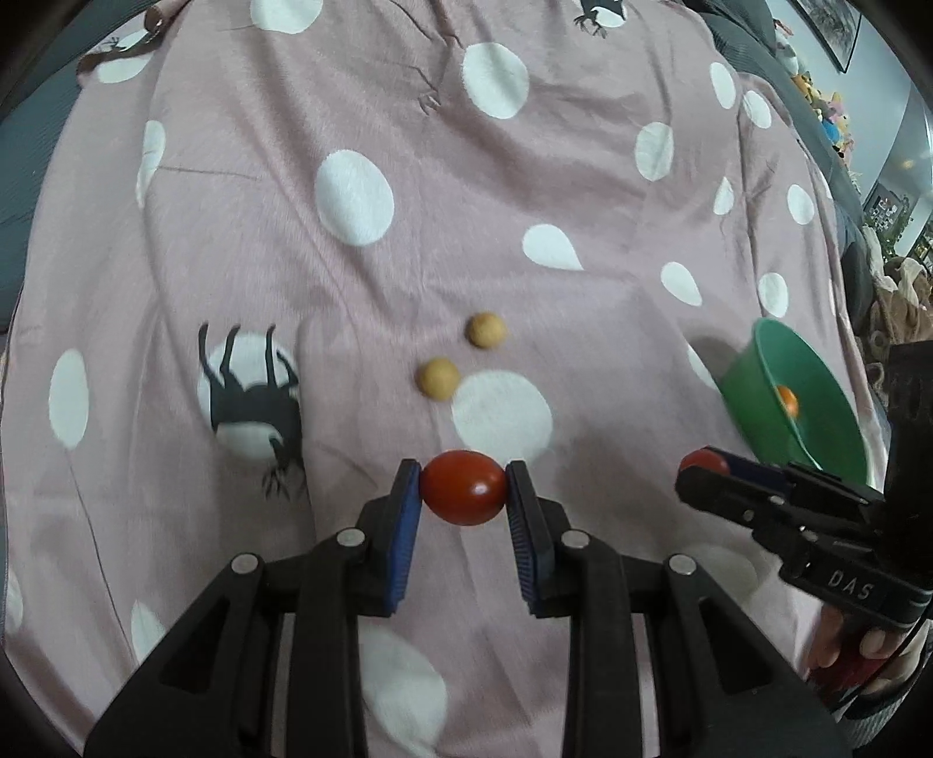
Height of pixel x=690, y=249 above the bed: 0.04 m.
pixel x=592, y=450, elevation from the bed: 0.00 m.
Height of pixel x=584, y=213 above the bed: 0.06 m.
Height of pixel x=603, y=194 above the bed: 0.08 m.
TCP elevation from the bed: 0.07 m.
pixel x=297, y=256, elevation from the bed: 0.07 m.
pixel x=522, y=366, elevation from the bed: 0.00 m.
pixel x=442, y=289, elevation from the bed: 0.03 m.
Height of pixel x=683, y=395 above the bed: 0.02 m.
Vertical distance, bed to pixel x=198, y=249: 0.09 m.
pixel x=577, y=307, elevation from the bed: 0.02 m.
